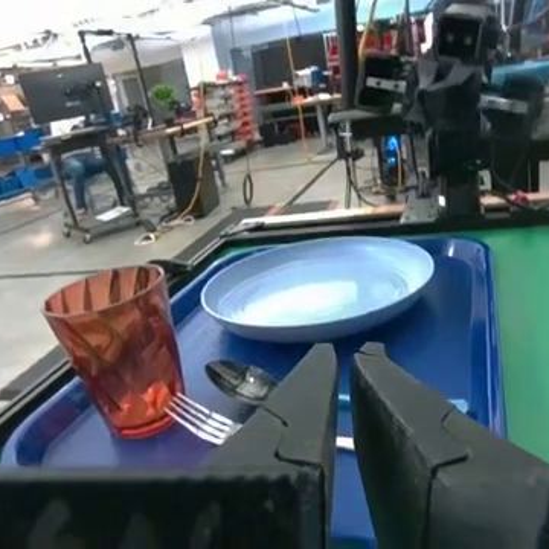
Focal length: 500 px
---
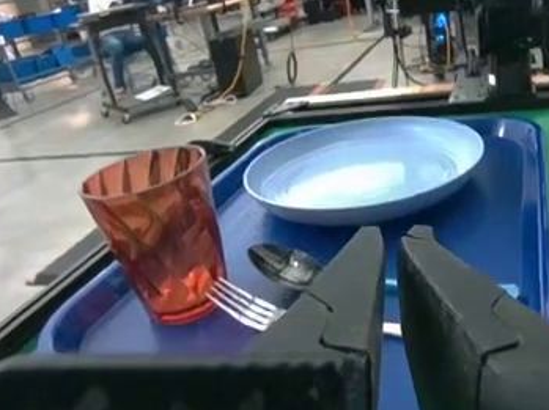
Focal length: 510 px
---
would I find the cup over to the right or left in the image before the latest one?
left
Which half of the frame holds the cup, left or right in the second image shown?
left
